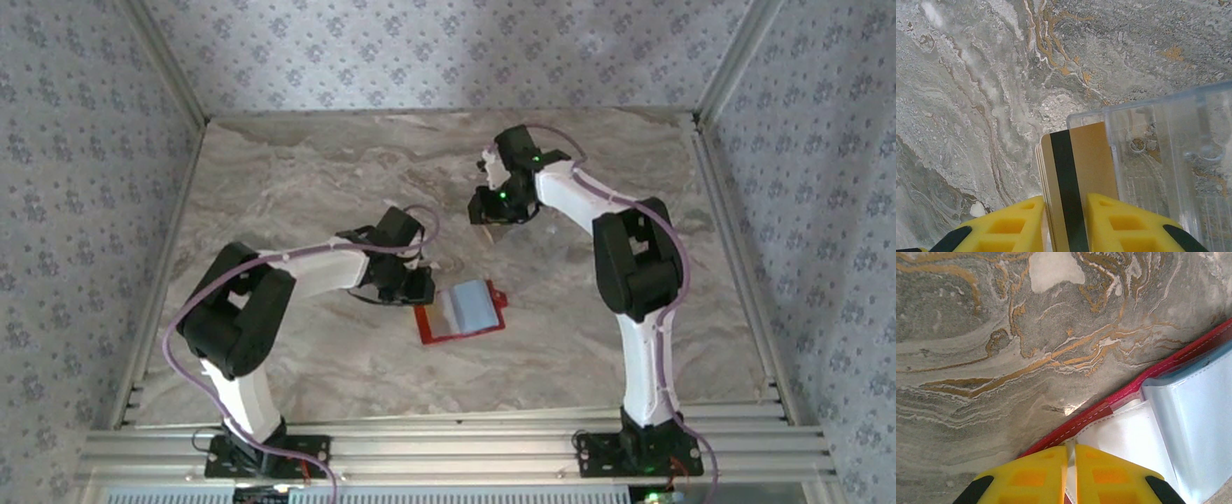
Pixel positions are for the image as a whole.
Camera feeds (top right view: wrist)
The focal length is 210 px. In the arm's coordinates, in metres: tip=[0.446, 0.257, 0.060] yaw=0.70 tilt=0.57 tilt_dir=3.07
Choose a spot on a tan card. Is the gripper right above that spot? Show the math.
Tan card: pixel (1080, 157)
Spot straight below the gripper: (1066, 203)
Gap right in the image ≈ 0.005 m
Gap up in the image ≈ 0.022 m
Image right, in the arm's axes = (cos(yaw), sin(yaw)) = (cos(0.70), sin(0.70)) = (0.765, 0.644)
Image up, in the arm's axes = (-sin(yaw), cos(yaw)) = (-0.644, 0.765)
Move = gap right × image right + gap up × image up = 0.005 × (0.765, 0.644) + 0.022 × (-0.644, 0.765) = (-0.010, 0.020) m
Goal = tip + move = (0.446, 0.257) + (-0.010, 0.020) = (0.436, 0.277) m
Distance to move = √((-0.010)² + 0.020²) = 0.022 m
Lined up (within 0.02 m)? 0.022 ≥ 0.02, so no
